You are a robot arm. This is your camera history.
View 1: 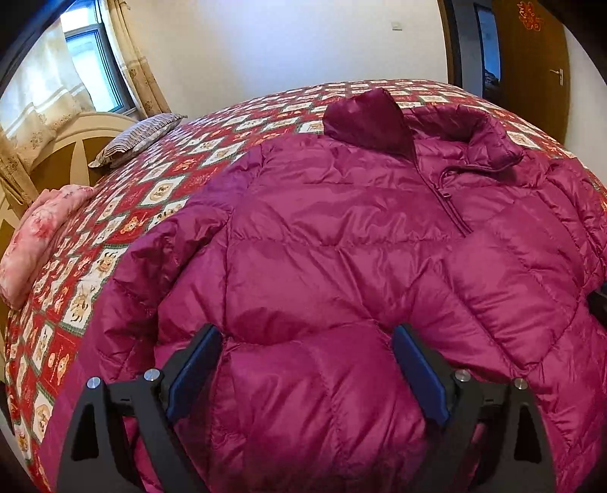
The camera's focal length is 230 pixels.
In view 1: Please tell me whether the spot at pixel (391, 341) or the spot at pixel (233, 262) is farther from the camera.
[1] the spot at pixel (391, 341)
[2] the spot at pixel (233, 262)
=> [2] the spot at pixel (233, 262)
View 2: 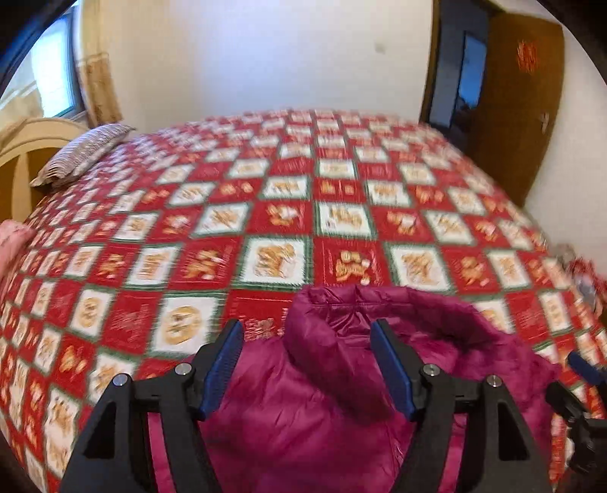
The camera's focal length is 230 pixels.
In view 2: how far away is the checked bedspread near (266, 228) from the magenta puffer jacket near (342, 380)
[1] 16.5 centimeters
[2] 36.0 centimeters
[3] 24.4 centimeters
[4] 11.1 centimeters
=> [3] 24.4 centimeters
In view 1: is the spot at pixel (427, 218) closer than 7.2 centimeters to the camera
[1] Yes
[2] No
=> [2] No
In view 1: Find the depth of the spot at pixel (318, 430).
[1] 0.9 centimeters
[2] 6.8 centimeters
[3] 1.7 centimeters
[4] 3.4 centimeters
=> [2] 6.8 centimeters
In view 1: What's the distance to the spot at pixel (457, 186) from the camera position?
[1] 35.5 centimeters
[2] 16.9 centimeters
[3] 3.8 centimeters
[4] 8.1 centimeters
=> [2] 16.9 centimeters
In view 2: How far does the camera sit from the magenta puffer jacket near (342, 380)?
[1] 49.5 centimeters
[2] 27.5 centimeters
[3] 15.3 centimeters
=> [3] 15.3 centimeters
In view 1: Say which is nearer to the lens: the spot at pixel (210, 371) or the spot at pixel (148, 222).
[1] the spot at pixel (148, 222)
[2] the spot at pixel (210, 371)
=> [2] the spot at pixel (210, 371)
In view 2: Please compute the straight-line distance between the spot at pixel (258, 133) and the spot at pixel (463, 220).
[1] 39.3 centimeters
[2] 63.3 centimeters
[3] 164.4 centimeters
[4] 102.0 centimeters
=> [2] 63.3 centimeters
